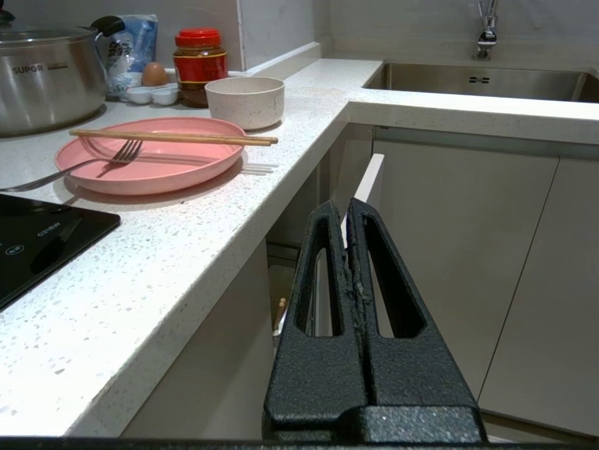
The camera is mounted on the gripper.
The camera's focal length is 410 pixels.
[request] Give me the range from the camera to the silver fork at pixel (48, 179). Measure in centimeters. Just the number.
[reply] 43.6
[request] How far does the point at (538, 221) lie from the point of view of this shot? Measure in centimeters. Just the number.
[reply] 73.9
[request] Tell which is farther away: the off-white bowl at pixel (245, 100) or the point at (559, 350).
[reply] point at (559, 350)
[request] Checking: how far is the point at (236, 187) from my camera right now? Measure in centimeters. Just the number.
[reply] 42.1
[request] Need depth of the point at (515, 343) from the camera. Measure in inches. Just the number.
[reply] 35.4
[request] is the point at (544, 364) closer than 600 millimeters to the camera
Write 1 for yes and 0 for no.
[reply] 0
